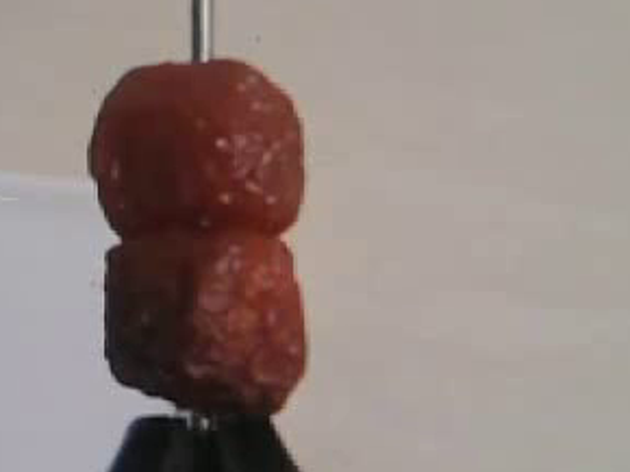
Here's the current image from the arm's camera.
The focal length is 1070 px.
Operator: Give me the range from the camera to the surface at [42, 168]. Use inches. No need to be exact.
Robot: 16 inches.
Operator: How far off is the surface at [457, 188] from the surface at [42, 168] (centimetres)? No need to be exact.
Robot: 15 centimetres.
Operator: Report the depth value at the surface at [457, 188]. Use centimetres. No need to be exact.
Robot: 37 centimetres.
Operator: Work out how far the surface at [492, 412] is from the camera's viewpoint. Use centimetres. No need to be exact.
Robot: 31 centimetres.
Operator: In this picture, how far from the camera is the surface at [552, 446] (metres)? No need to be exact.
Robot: 0.30 metres.
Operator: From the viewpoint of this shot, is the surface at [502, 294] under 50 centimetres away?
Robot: Yes.
